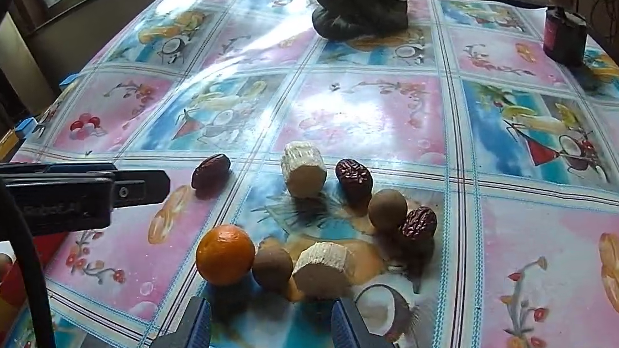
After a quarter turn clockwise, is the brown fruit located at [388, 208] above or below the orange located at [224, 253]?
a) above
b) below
b
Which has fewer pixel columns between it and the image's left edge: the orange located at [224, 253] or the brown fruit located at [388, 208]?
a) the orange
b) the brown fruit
a
